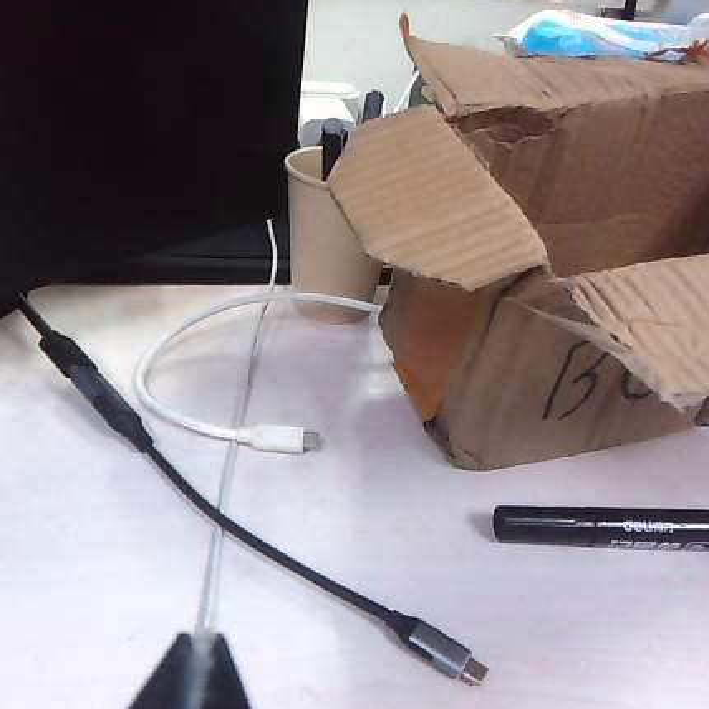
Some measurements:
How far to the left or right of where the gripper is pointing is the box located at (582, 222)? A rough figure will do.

right by 16 cm

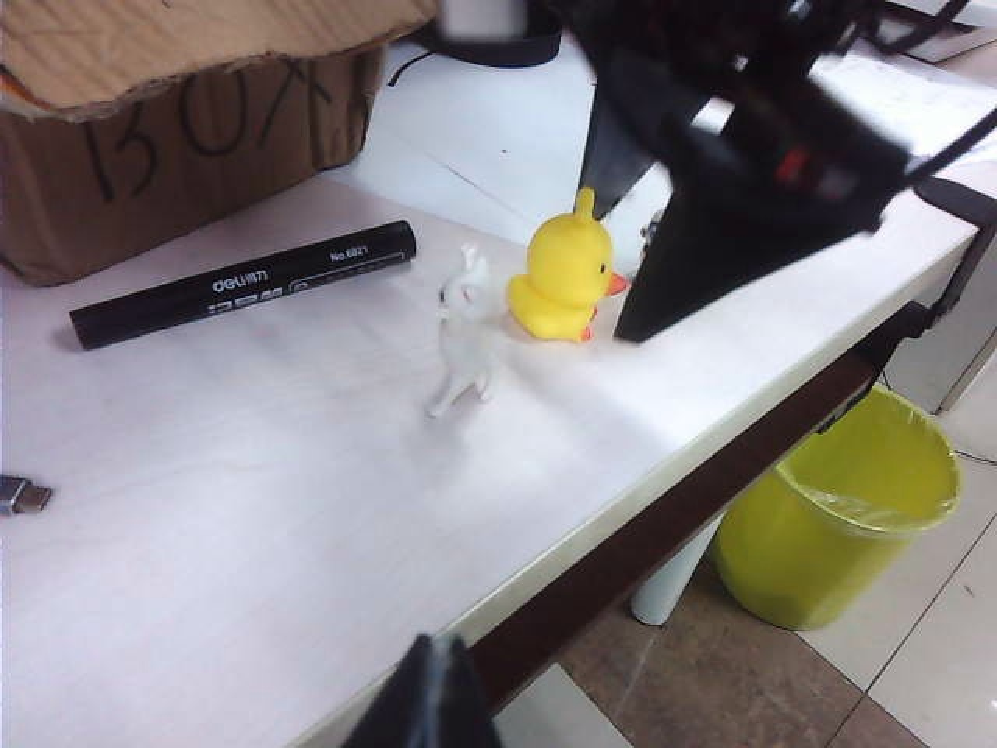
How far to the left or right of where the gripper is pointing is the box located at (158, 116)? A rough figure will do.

left by 13 cm

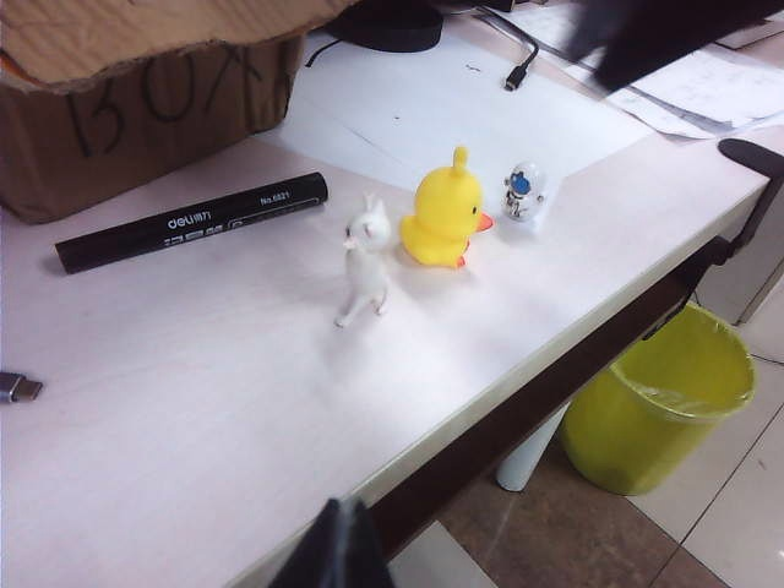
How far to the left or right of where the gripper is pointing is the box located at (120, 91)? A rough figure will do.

left by 13 cm

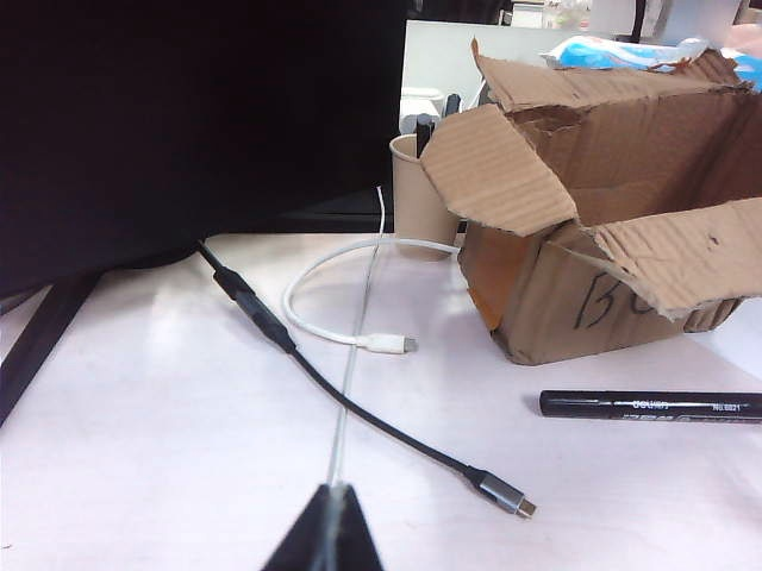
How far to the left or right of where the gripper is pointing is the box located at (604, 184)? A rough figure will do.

right by 16 cm

